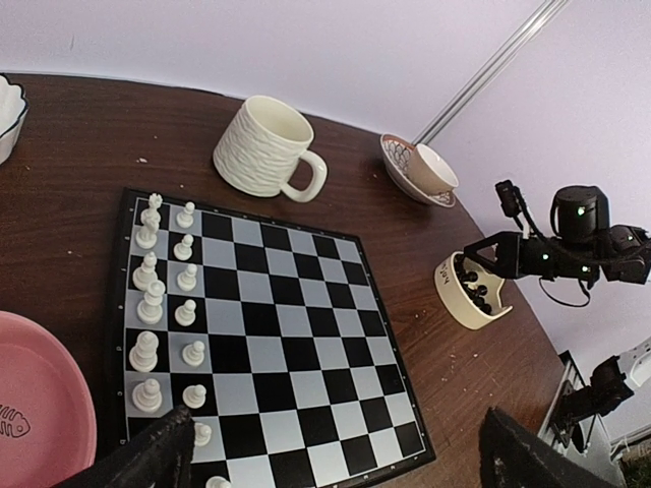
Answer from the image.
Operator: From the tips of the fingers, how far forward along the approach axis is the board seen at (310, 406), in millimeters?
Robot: 120 millimeters
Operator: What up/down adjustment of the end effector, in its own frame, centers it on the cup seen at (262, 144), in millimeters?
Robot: Up 51 millimeters
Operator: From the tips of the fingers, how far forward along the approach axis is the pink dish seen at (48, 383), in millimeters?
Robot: 42 millimeters
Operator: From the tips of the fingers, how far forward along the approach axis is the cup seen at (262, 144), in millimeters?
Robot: 294 millimeters
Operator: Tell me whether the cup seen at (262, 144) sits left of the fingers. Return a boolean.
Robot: True
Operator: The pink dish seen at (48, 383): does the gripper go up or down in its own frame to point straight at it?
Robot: Down
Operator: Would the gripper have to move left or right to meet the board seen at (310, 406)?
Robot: Left
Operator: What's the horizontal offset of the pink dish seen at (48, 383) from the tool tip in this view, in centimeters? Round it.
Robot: Left 18 centimeters
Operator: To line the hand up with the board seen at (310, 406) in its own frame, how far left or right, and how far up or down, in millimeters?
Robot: Left 22 millimeters, then down 130 millimeters
